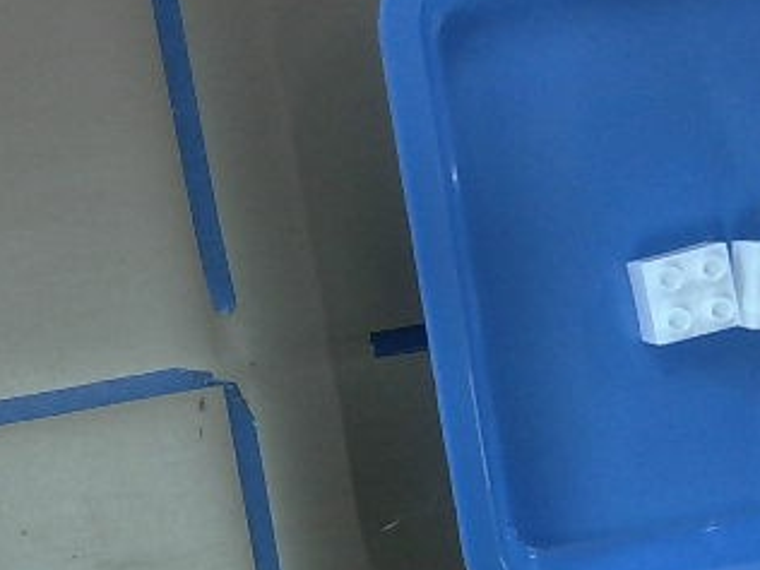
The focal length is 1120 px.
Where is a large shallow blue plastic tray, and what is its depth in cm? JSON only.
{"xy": [655, 63], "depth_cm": 42.0}
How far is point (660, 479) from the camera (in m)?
0.449
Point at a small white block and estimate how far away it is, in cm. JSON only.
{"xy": [686, 297], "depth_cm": 41.6}
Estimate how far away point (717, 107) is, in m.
0.423
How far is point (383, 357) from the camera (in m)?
0.443
